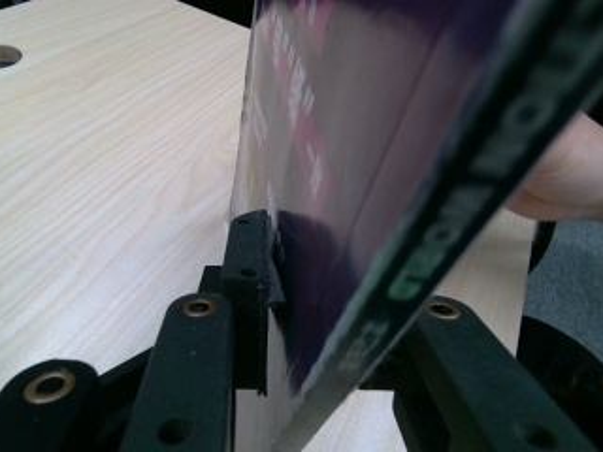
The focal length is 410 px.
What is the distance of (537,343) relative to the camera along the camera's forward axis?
0.355 m

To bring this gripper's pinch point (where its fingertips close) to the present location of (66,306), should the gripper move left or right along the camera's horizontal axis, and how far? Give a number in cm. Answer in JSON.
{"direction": "left", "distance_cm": 13.8}

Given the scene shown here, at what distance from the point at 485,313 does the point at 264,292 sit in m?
0.254

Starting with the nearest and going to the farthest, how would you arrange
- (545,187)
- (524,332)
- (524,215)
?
1. (545,187)
2. (524,215)
3. (524,332)

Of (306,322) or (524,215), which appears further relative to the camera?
(524,215)

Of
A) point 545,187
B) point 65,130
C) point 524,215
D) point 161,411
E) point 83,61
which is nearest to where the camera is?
point 161,411

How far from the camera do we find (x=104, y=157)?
317 millimetres

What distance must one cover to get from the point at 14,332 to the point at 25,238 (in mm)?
69

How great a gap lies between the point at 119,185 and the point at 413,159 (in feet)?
0.985

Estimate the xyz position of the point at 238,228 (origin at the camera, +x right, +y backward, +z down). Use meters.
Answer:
(-0.016, -0.102, 0.001)

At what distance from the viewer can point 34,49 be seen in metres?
0.401

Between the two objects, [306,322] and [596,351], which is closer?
[306,322]

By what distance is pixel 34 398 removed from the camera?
0.053 m

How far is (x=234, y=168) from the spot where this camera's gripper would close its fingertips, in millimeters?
237

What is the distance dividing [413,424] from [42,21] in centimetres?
55.7

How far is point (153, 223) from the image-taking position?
0.931 feet

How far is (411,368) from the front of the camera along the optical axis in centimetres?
7.4

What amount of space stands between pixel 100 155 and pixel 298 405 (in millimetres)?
308

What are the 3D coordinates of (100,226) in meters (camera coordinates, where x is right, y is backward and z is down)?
(-0.139, -0.272, 0.001)

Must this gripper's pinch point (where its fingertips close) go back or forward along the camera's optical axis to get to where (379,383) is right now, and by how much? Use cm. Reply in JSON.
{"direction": "back", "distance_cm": 3.3}

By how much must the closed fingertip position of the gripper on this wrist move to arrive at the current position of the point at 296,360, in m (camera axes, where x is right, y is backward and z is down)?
(0.000, 0.041, 0.017)

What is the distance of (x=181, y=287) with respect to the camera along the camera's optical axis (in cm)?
25.5

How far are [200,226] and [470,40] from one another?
271 millimetres

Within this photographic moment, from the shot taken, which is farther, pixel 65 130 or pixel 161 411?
pixel 65 130

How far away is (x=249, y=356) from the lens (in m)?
0.080

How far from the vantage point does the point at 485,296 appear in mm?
303

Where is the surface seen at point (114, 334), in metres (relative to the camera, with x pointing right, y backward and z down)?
(-0.107, -0.225, 0.062)
